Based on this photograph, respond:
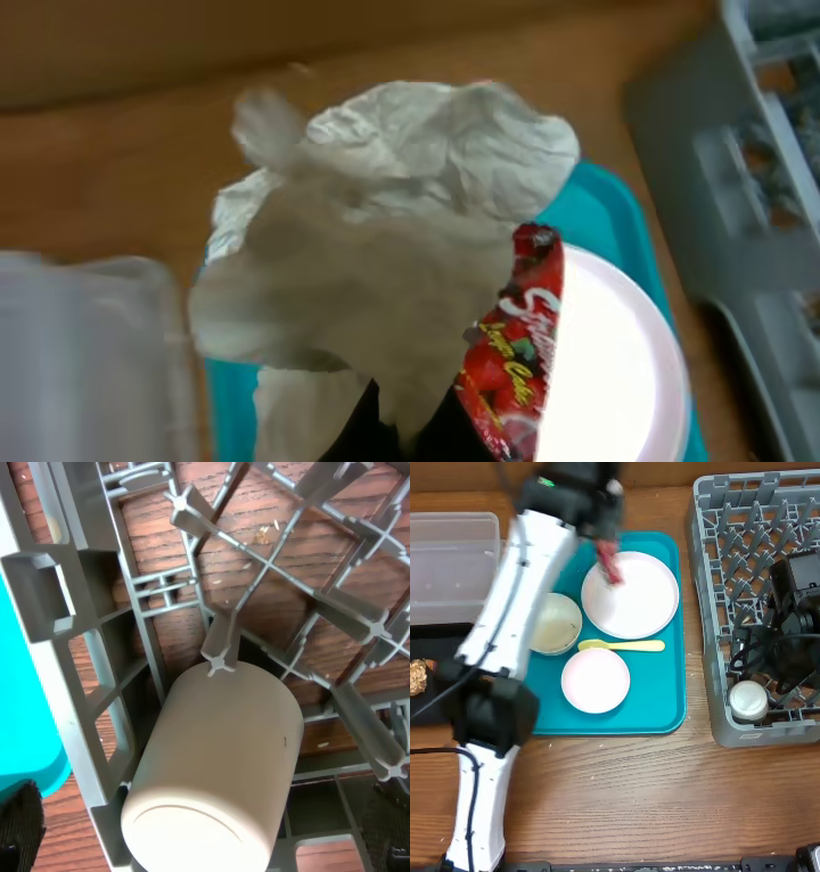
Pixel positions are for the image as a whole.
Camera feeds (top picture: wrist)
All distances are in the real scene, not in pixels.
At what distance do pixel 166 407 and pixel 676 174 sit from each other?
1.241 feet

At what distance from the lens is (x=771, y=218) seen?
0.219 metres

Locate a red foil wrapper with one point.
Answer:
[515,345]

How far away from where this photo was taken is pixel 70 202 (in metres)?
0.305

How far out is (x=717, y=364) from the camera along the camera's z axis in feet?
0.930

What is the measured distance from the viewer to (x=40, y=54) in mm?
261

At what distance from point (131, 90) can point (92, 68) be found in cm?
3.3

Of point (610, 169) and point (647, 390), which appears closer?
point (647, 390)

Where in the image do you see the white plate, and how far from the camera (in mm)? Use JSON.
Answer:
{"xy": [614, 359], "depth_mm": 279}

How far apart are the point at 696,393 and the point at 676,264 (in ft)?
0.288

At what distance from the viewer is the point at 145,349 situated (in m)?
0.280

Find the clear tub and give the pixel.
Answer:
[77,359]

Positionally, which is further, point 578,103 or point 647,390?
point 578,103

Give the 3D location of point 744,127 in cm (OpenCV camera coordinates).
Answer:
(17.9, -5.7, 22.2)

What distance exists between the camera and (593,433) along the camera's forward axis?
0.895 feet

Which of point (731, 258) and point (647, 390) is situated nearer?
point (731, 258)

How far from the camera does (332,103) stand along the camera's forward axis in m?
0.314

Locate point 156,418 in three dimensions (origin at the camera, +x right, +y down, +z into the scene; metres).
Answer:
(-0.172, 0.126, 0.278)

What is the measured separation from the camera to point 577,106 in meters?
0.314

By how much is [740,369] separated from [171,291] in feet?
1.274
